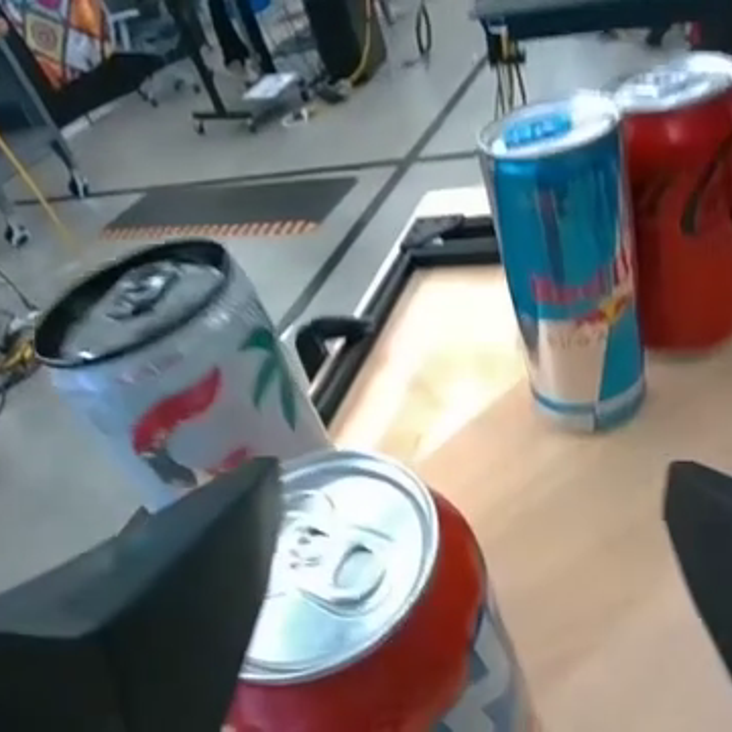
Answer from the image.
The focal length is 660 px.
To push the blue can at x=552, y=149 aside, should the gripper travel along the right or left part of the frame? right
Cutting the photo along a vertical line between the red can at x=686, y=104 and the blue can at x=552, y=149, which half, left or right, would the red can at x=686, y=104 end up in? right
